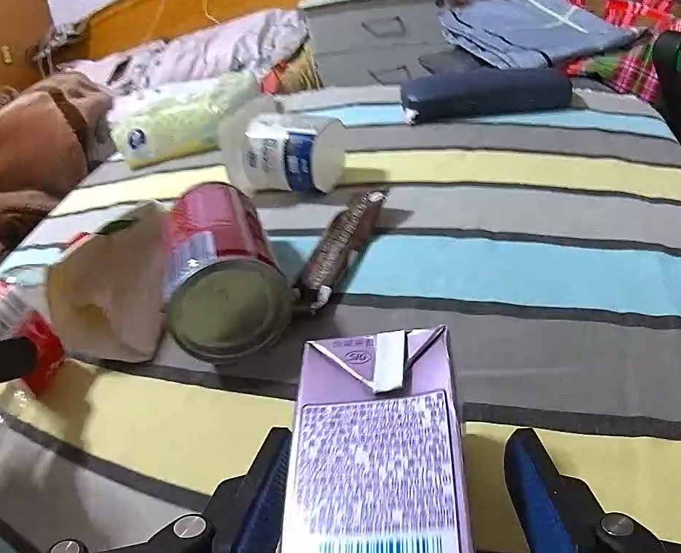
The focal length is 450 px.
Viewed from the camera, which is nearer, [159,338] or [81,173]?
[159,338]

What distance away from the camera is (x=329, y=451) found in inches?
3.57

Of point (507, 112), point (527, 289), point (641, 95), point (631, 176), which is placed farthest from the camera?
point (641, 95)

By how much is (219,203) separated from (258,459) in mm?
131

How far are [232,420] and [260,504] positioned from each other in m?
0.085

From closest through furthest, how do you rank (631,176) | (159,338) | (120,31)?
(159,338) → (631,176) → (120,31)

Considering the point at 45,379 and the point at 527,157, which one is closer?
the point at 45,379

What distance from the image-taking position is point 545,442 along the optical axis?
12.5 cm

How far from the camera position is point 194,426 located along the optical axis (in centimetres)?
16.3

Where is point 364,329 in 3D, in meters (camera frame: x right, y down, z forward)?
(0.010, 0.022, 0.183)

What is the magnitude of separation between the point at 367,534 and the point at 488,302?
125 millimetres

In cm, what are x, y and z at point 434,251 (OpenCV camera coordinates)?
(4.5, -1.2, 21.3)

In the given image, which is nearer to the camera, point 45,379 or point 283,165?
point 45,379

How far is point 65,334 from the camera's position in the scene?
0.623 ft

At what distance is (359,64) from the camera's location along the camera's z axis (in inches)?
43.09

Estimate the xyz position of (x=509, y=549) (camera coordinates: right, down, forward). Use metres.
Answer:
(0.046, 0.077, 0.102)

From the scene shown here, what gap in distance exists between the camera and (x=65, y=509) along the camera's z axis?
141mm

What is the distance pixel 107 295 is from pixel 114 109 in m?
0.744

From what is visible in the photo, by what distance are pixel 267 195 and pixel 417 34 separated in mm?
932

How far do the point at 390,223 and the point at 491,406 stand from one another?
124 mm

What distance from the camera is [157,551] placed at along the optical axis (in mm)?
64

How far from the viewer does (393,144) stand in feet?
1.042

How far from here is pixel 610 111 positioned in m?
0.319
